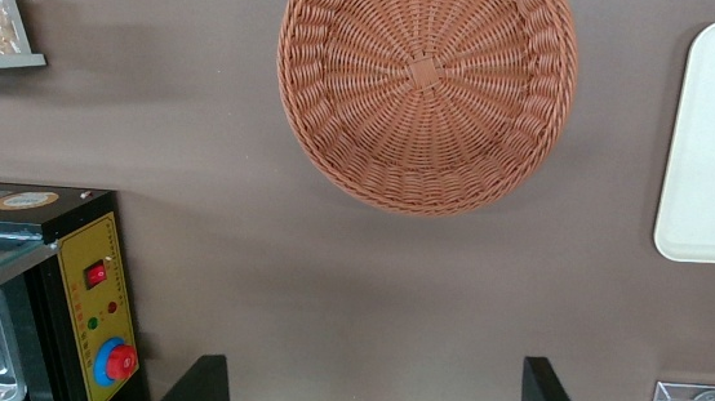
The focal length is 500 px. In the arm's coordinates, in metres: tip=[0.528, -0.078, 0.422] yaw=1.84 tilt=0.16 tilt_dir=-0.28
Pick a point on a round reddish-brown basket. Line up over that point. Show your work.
Round reddish-brown basket: at (426, 78)
Spot straight below the gripper: (434, 142)
Offset right in the image ≈ -0.008 m
Offset up in the image ≈ 0.069 m
Image right, in the arm's axes = (cos(yaw), sin(yaw)) = (cos(1.84), sin(1.84)) = (-0.266, 0.964)
Image up, in the arm's axes = (-sin(yaw), cos(yaw)) = (-0.964, -0.266)
Move = offset right × image right + offset up × image up = -0.008 × (-0.266, 0.964) + 0.069 × (-0.964, -0.266) = (-0.064, -0.026) m
Target = tip + move = (0.528, -0.078) + (-0.064, -0.026) = (0.464, -0.104) m
Distance to move = √((-0.064)² + (-0.026)²) = 0.069 m
Lined up to begin with (within 0.02 m)? 0.069 ≥ 0.02, so no
